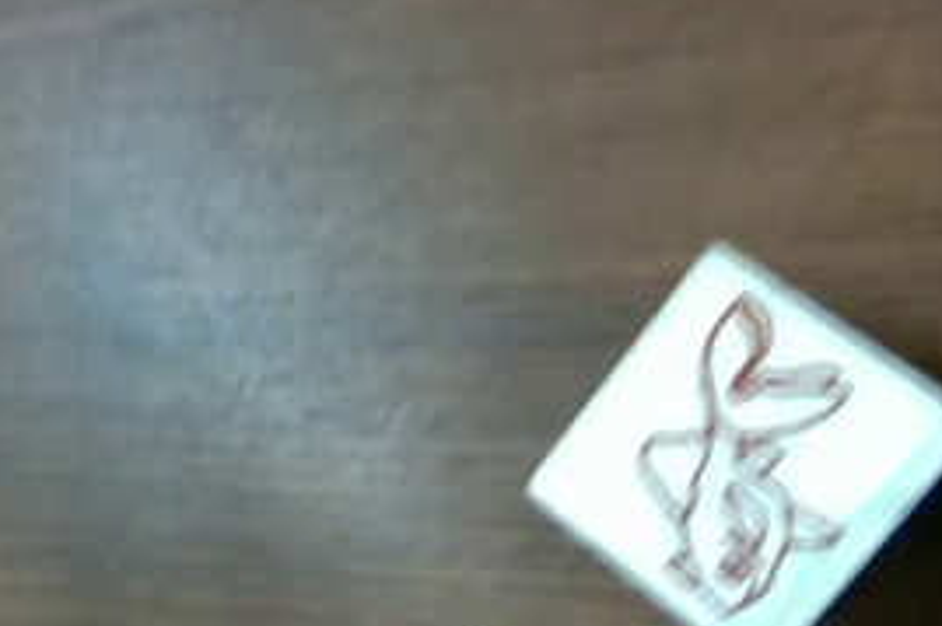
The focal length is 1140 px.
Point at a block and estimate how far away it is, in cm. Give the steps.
Pixel: (751, 452)
Edge pixels: (645, 588), (850, 331)
Apparent span = √((850 - 645)² + (588 - 331)²) = 329 px
True span ≈ 3.0 cm
Depth = focal length · true span / apparent span = 1140 · 3.0 / 329 = 10.4 cm
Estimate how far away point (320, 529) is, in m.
0.15
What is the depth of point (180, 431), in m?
0.17
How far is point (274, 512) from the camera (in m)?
0.16
